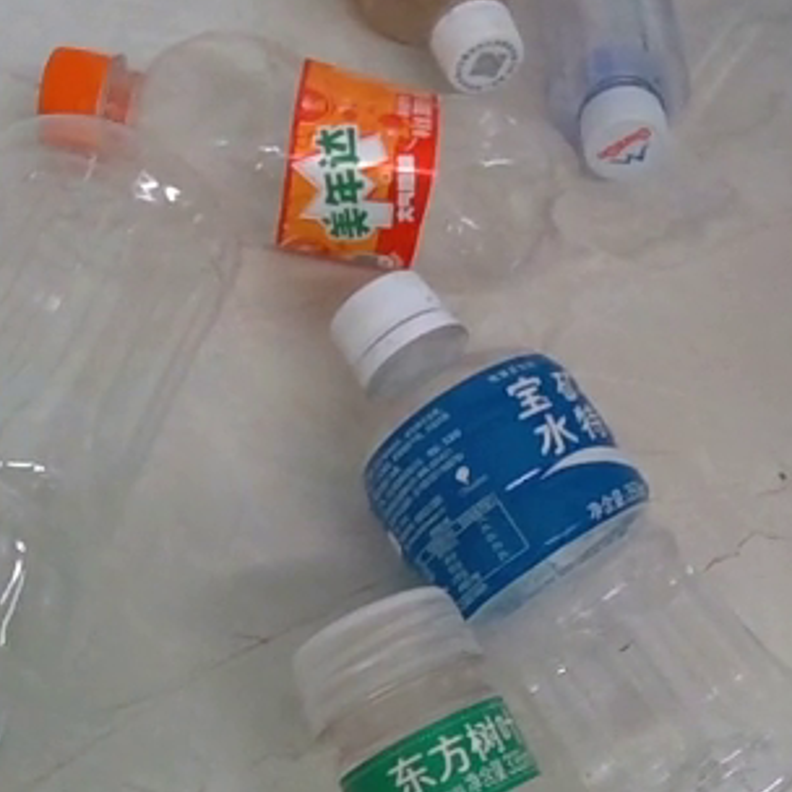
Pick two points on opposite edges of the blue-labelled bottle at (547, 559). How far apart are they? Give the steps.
Real size ≈ 5.4 cm
Edges: (469, 619), (646, 486)
Apparent size = √((646 − 469)² + (619 − 486)²) = 221 px
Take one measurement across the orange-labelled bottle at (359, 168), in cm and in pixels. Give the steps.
Real size ≈ 14.9 cm
Edges: (41, 78), (545, 221)
Apparent size = √((545 − 41)² + (221 − 78)²) = 524 px
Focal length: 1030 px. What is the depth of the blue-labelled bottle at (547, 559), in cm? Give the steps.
Depth = focal length × real size ÷ apparent size = 1030 × 5.4 ÷ 221 = 25.2 cm
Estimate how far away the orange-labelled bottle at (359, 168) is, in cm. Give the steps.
Depth = focal length × real size ÷ apparent size = 1030 × 14.9 ÷ 524 = 29.3 cm
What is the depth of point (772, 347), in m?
0.39
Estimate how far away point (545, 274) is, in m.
0.36
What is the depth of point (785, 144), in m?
0.48
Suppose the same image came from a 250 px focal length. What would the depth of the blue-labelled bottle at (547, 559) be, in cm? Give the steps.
Depth = focal length × real size ÷ apparent size = 250 × 5.4 ÷ 221 = 6.1 cm
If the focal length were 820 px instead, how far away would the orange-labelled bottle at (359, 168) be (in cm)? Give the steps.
Depth = focal length × real size ÷ apparent size = 820 × 14.9 ÷ 524 = 23.3 cm
